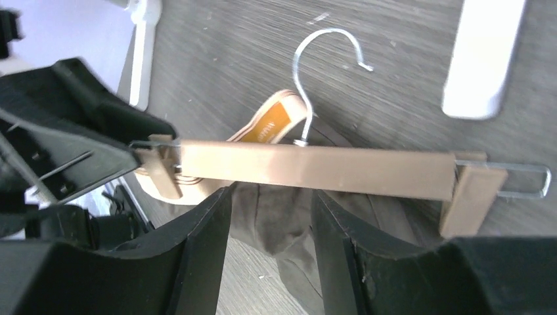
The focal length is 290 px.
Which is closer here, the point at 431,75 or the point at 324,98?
the point at 431,75

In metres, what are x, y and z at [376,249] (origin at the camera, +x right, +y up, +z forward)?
(0.025, -0.022, 0.069)

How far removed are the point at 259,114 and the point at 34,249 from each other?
0.718 ft

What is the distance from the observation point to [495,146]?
18.0 cm

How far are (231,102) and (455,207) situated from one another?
0.867 feet

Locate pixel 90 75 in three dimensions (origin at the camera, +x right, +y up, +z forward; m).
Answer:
(-0.161, 0.074, 0.246)

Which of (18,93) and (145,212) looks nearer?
(18,93)

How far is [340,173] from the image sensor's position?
18.5 cm

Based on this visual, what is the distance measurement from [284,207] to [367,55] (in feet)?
0.477

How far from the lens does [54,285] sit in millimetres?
35

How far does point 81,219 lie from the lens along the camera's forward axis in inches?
16.63

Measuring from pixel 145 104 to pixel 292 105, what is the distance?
1.198 ft

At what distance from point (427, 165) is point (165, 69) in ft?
1.419

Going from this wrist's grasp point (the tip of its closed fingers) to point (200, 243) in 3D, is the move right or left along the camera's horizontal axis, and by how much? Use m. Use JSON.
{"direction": "left", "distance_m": 0.020}

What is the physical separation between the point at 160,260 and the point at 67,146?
0.603ft

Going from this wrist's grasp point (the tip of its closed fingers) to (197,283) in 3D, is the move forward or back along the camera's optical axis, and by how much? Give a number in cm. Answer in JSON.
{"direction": "back", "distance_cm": 6.5}

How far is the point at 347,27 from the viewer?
0.253 metres

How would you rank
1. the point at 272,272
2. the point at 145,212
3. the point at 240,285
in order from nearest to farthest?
the point at 272,272, the point at 240,285, the point at 145,212

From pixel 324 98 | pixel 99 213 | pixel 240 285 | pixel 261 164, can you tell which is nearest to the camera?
pixel 261 164

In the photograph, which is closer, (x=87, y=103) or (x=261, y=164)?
(x=261, y=164)

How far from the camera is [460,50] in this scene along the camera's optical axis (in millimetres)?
178

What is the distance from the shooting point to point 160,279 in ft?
0.188

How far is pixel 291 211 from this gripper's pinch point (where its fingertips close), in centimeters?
7.9

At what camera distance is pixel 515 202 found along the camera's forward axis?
0.173m

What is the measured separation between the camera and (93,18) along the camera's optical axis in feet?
1.842

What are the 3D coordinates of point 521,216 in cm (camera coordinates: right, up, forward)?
(15.0, -3.4, 17.0)

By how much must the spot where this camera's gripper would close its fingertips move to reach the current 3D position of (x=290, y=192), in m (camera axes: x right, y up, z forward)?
(0.015, -0.007, 0.078)
